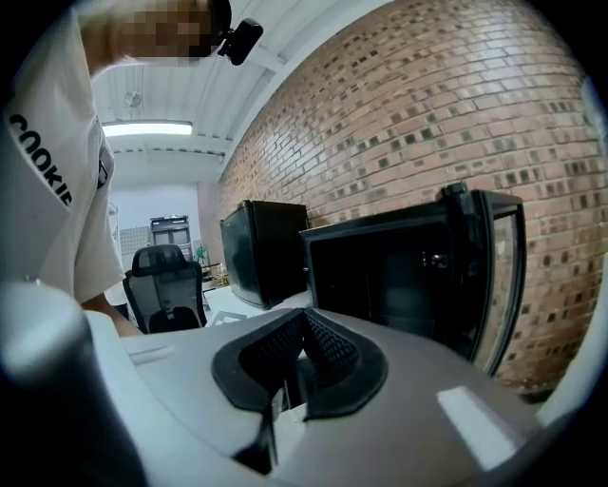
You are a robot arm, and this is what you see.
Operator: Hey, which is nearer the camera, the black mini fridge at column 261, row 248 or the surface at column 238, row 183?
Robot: the black mini fridge at column 261, row 248
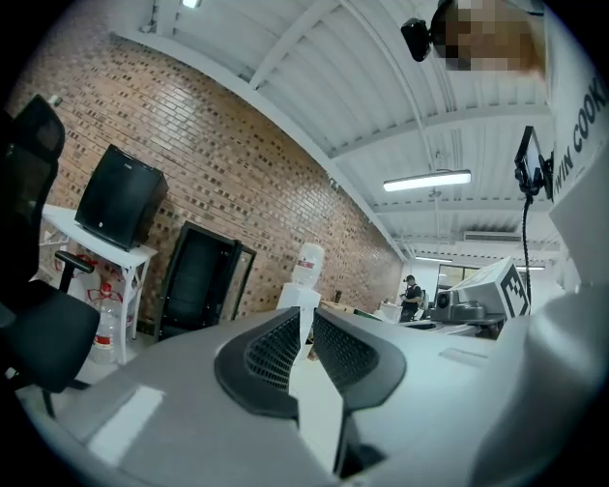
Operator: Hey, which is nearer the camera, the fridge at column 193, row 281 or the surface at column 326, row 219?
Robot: the fridge at column 193, row 281
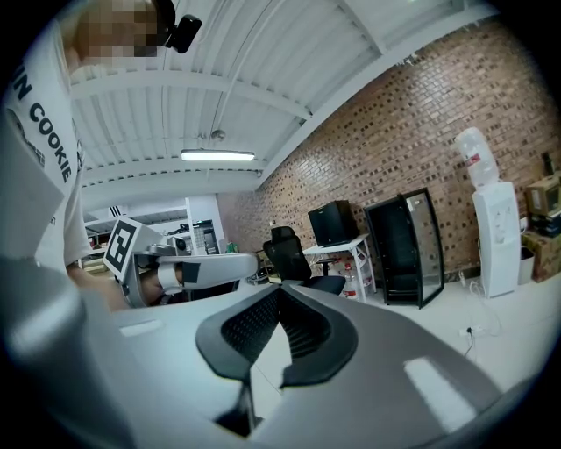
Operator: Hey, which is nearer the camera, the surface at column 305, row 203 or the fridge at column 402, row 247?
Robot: the fridge at column 402, row 247
